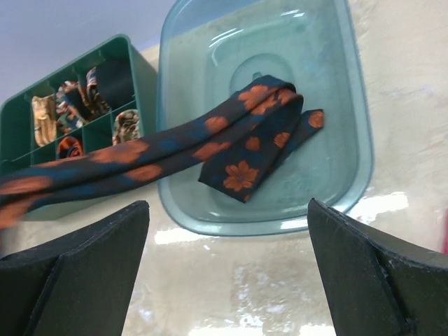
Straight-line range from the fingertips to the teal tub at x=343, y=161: 24.6 centimetres.
